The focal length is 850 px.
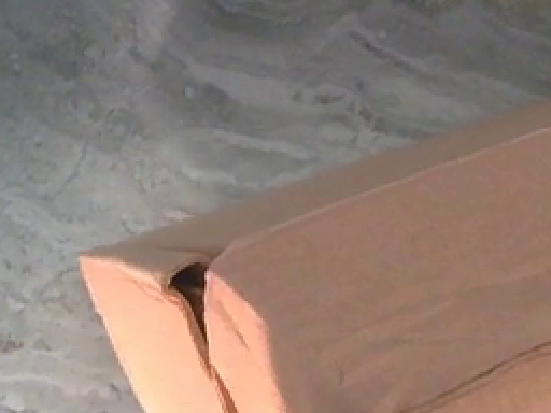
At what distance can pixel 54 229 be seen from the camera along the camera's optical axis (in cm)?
20.4

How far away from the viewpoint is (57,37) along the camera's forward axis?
20.4 cm

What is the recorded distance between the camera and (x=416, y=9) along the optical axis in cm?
22.5

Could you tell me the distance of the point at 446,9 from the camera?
0.745 ft

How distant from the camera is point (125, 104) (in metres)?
0.21

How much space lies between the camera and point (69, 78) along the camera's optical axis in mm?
204

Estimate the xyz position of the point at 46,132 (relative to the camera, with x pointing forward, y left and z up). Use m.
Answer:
(0.203, 0.053, 0.017)

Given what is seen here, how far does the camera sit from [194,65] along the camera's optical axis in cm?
21.1

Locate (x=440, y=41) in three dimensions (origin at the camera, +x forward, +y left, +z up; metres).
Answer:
(0.227, -0.044, 0.044)

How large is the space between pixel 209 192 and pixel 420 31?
0.07 m

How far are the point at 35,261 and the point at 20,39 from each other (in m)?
0.05

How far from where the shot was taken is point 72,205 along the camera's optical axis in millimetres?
205

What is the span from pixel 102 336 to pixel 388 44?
105 millimetres

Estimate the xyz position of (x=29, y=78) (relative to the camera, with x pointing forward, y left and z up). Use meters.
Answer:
(0.202, 0.057, 0.030)

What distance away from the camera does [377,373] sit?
9.7 centimetres

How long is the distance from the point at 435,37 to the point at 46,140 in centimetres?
10.4
